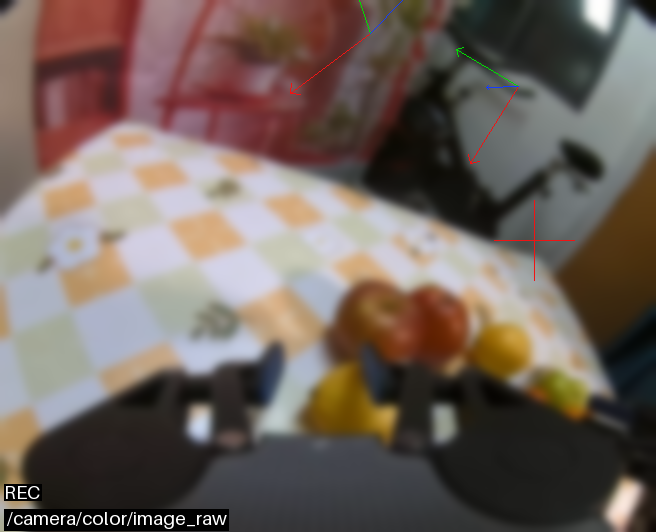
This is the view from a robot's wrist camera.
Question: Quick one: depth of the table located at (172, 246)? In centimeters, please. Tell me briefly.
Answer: 23.7 cm from the camera.

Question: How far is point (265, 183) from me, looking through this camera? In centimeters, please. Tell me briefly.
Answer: The camera is 35.3 cm from point (265, 183).

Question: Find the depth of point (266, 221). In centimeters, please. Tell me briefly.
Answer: I'd estimate 30.3 cm.

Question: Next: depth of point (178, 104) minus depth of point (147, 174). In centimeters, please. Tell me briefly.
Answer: About 27.9 cm further away.

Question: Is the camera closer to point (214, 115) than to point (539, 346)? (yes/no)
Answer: No

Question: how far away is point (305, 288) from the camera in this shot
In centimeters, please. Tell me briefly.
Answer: About 26.1 cm.

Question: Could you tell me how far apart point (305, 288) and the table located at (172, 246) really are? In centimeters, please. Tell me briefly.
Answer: It's about 12.0 cm.

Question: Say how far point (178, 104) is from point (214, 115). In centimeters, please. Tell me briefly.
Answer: ~10.7 cm

